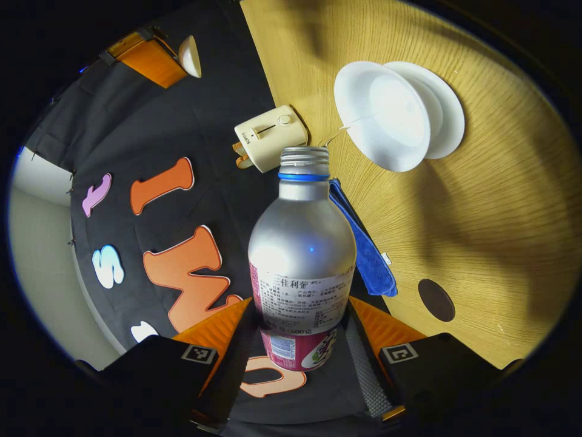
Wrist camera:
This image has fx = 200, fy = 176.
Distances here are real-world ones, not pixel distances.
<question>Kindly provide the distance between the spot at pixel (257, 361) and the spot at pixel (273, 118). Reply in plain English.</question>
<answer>Measured point to point, the spot at pixel (257, 361) and the spot at pixel (273, 118) are 79.6 centimeters apart.</answer>
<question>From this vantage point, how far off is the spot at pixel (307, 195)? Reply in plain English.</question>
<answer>The spot at pixel (307, 195) lies at roughly 9.4 centimeters from the camera.</answer>
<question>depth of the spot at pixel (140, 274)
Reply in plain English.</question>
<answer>From the lens, the spot at pixel (140, 274) is about 54.9 centimeters away.</answer>
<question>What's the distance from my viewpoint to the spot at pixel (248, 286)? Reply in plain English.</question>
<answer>From the viewpoint of this photo, the spot at pixel (248, 286) is 53.0 centimeters away.</answer>
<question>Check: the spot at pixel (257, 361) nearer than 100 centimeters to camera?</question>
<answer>Yes</answer>
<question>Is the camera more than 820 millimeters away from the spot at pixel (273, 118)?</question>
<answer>No</answer>
